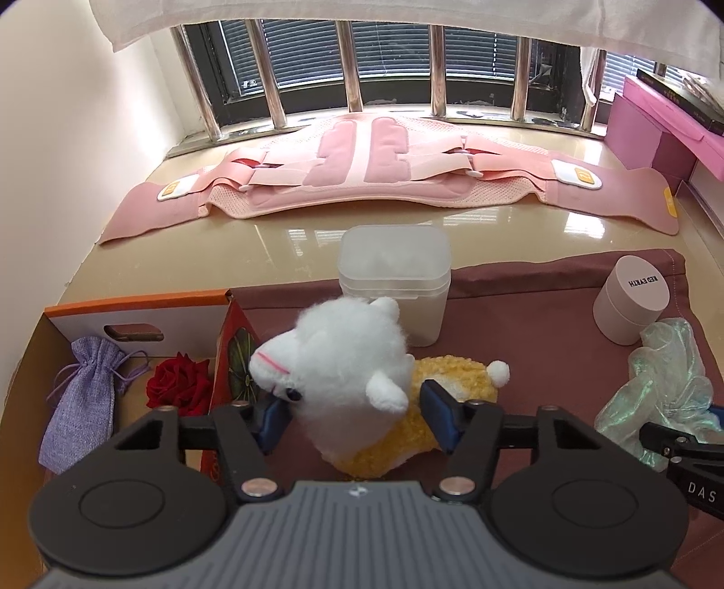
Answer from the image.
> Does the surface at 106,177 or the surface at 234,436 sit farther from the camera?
surface at 106,177
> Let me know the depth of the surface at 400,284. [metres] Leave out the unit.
0.19
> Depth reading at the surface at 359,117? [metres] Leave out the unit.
0.45
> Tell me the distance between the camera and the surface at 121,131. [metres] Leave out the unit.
0.43
